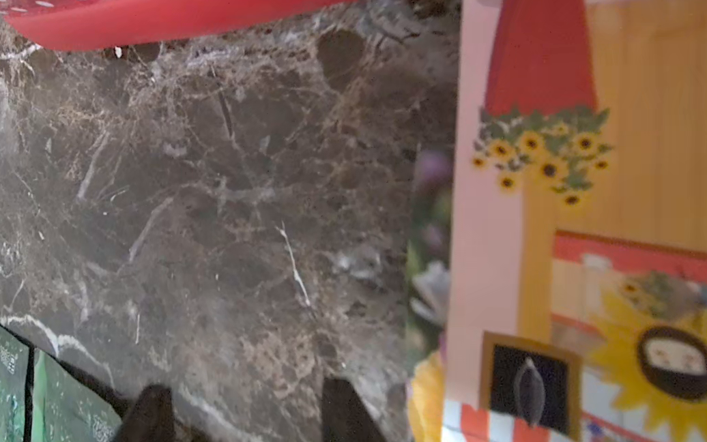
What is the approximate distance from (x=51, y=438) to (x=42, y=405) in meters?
0.020

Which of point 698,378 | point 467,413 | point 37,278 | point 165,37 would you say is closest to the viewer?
point 698,378

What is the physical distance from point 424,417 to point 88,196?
17.7 centimetres

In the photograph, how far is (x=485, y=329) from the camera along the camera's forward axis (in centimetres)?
11.5

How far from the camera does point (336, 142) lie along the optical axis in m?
0.137

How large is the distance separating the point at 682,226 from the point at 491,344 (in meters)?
0.041

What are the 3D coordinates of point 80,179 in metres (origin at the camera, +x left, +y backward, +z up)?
(0.141, -0.212, 0.018)

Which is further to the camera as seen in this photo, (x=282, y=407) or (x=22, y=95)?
(x=22, y=95)

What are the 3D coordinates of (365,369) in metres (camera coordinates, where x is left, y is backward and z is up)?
(-0.001, -0.140, -0.037)

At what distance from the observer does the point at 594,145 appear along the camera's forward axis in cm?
10.1

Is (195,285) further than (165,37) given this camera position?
Yes

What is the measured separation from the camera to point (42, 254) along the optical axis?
0.239 m

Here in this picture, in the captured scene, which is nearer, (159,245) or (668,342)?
(668,342)

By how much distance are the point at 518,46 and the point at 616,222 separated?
37 millimetres

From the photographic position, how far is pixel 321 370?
5.80 inches

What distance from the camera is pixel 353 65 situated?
0.433 feet

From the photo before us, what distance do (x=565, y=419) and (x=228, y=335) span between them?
0.333 feet

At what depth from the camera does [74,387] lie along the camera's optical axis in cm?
22.1

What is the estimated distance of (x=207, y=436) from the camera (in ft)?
0.575

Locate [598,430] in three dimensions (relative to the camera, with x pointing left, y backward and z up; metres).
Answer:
(-0.044, -0.107, -0.035)

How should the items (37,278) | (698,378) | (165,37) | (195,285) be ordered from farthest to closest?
(37,278)
(195,285)
(165,37)
(698,378)

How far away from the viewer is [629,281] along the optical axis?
10.2cm

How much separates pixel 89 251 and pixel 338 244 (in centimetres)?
14.6
